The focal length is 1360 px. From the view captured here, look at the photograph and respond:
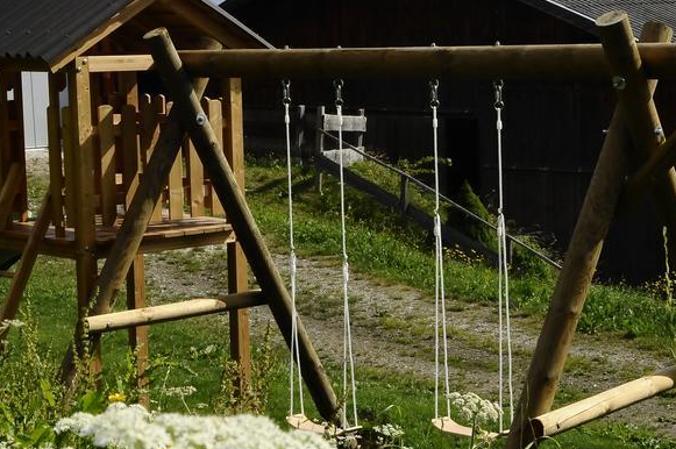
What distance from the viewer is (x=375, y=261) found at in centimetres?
1484

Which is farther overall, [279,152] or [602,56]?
[279,152]

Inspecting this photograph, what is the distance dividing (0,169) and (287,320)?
2538mm

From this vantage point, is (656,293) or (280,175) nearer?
(656,293)

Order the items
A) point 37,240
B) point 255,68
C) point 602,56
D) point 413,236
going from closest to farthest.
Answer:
point 602,56
point 255,68
point 37,240
point 413,236

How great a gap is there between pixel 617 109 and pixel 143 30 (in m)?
4.08

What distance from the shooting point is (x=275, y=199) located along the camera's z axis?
60.4 feet

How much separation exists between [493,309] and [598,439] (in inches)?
164

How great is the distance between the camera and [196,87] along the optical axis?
6849 mm

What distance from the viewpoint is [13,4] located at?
8635 millimetres

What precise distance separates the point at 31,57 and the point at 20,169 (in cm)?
95

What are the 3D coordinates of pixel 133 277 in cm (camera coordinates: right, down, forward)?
(-126, 33, 851)

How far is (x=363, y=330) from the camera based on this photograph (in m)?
12.4

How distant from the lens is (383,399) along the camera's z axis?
9.83m

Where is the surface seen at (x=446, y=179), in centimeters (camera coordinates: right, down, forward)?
(168, -70, 2102)

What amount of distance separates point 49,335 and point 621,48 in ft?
23.6

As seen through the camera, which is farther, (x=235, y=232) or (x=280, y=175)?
(x=280, y=175)

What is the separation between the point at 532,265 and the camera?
51.0 ft

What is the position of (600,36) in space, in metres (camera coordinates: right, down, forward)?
(0.98, -0.70, 5.00)

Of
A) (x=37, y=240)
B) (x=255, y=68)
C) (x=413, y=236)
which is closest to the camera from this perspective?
(x=255, y=68)

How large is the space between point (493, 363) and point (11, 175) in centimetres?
460

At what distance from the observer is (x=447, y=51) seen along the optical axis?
576 cm

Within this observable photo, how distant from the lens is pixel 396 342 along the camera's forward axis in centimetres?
1195
